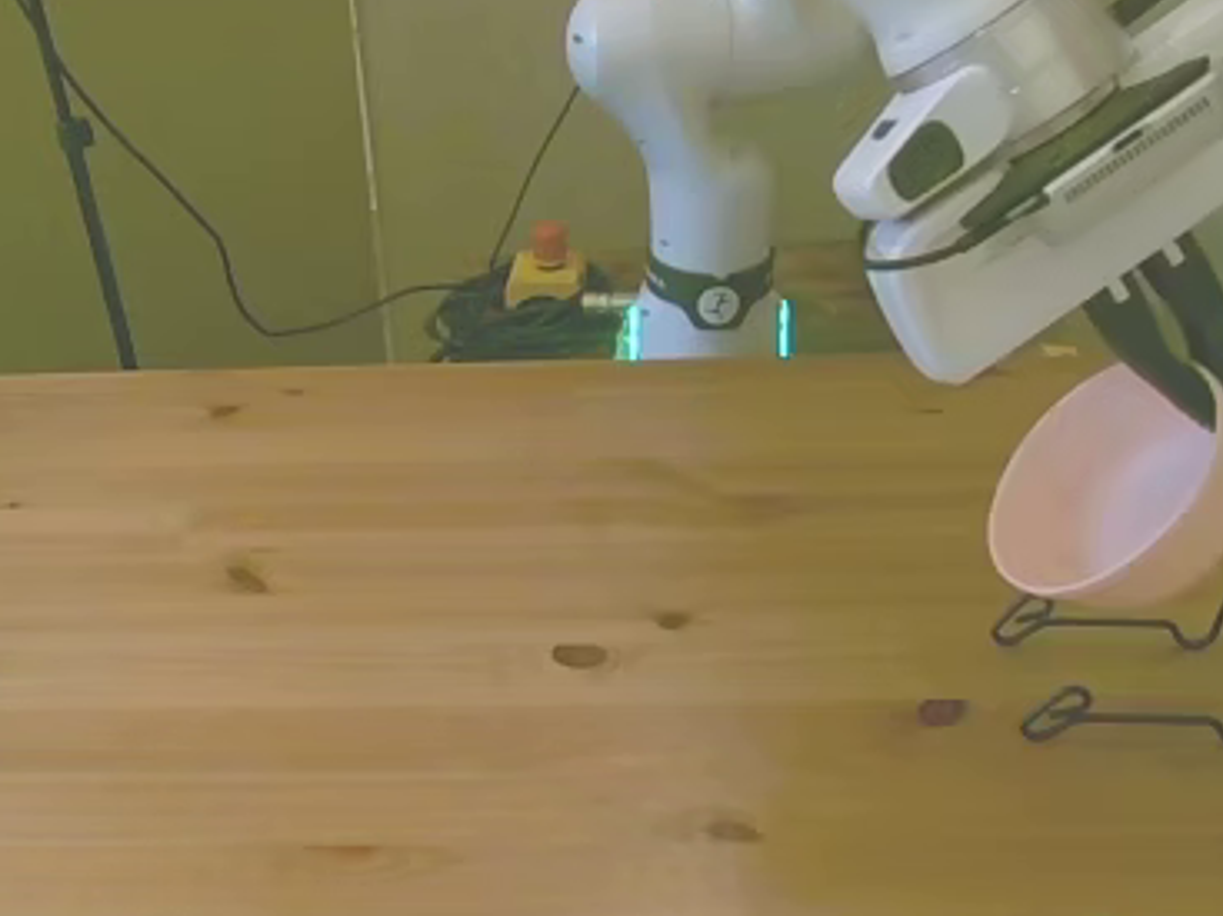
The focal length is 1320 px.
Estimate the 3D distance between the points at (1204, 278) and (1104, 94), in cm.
9.5
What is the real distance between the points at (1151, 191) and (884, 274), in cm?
11.5
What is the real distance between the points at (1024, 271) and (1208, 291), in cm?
8.3
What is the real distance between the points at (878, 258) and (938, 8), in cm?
10.1
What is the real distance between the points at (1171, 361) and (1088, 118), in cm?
11.7
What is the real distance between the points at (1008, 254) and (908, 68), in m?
0.089
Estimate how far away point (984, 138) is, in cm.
52.5
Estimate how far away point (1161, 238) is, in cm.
55.4
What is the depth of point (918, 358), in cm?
56.7
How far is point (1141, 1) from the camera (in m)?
0.543
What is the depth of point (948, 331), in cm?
56.1
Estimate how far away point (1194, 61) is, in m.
0.536
